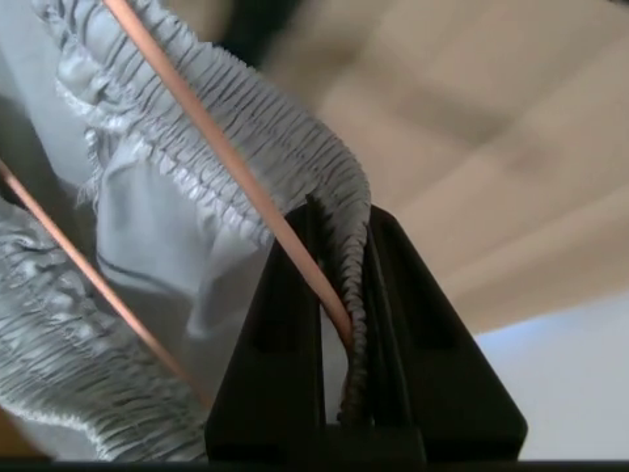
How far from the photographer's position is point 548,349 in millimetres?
806

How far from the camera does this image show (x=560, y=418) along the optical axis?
0.805 m

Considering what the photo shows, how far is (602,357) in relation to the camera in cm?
73.9

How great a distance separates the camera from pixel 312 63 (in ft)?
1.182

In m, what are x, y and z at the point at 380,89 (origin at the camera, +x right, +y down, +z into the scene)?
(0.060, -0.135, 0.395)

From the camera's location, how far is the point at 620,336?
714 mm

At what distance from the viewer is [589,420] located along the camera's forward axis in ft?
2.516

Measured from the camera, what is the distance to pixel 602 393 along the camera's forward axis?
2.458 ft

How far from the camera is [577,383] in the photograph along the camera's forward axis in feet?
2.543

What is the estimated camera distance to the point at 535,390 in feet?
2.731
